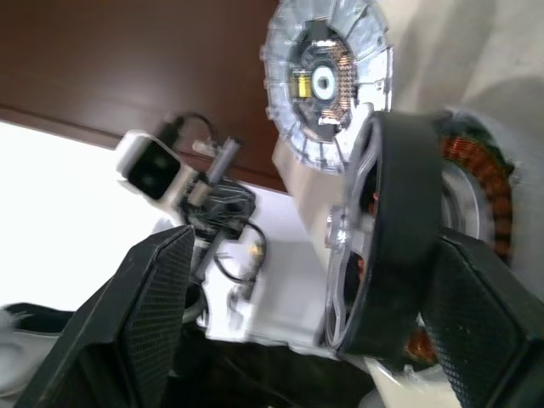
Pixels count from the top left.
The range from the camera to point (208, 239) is 28 centimeters.
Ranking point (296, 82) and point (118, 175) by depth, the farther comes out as point (118, 175).
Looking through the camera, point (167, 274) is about 8 centimeters away.
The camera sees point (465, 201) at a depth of 12 centimeters.
